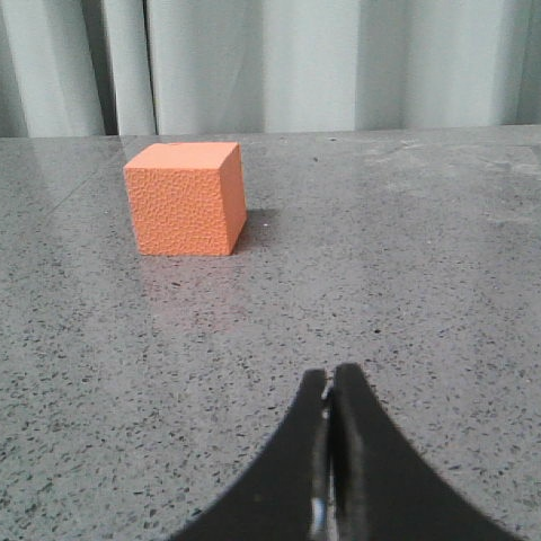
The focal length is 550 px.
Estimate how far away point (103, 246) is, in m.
0.377
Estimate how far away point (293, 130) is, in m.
0.663
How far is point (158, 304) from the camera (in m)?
0.308
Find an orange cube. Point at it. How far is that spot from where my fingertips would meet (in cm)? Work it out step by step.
Where the fingertips would meet: at (344, 409), depth: about 11.7 cm
Orange cube: at (185, 198), depth: about 34.5 cm
Forward = object depth - fingertip depth = 34.5 - 11.7 = 22.8 cm
Right of the fingertips: about -9.3 cm
Down from the fingertips: about -6.8 cm
Straight-line distance = sqrt(forward^2 + right^2 + down^2) = sqrt(22.8^2 + (-9.3)^2 + (-6.8)^2) = 25.5 cm
